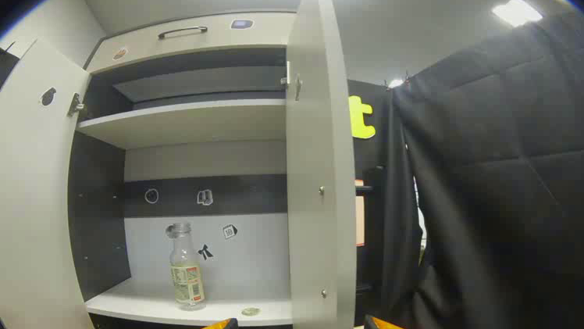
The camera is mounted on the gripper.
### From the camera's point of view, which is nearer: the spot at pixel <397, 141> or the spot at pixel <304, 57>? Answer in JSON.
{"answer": "spot at pixel <304, 57>"}

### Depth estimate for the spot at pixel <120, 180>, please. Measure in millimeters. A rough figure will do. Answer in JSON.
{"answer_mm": 558}

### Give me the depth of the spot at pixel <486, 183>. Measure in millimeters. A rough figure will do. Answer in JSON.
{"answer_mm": 650}

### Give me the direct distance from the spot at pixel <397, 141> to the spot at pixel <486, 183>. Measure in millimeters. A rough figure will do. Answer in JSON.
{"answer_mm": 532}

